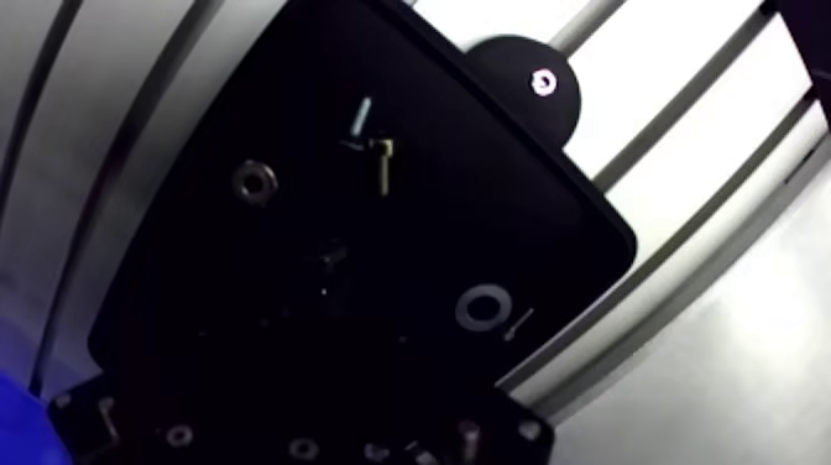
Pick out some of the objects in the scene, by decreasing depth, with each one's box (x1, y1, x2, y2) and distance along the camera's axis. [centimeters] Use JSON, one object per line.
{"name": "metal washer", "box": [455, 283, 512, 333], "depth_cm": 18.8}
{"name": "silver screw", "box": [232, 160, 278, 207], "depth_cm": 16.0}
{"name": "small metal pin", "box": [350, 96, 372, 140], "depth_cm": 14.5}
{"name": "black round disc", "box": [467, 36, 581, 148], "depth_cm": 14.0}
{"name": "silver screw", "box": [518, 420, 542, 442], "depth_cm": 9.5}
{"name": "silver screw", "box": [166, 424, 194, 449], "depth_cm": 8.3}

